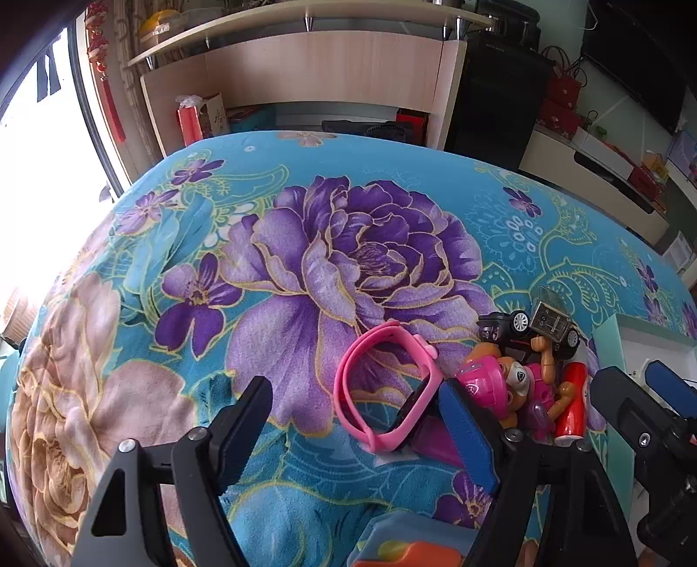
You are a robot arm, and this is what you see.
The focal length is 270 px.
Input: need distance the spot at pixel (471,385) to the spot at pixel (216,104)
Answer in centimetres. No need to be exact.
Output: 136
Input: Compare the depth of the spot at pixel (324,310) and the spot at pixel (194,210); which is closer to the camera?
Output: spot at pixel (324,310)
Input: How much more distant than the spot at pixel (471,385) is the spot at pixel (221,337) (centimetres)? No need to be exact.
Output: 4
Input: How far is the spot at pixel (221,337) to the spot at pixel (159,333) (centimetres)? No need to be exact.
Output: 5
Input: I want to know how far the spot at pixel (235,523) is from the camera. Answer in centimetres. No need to be exact.
Output: 9
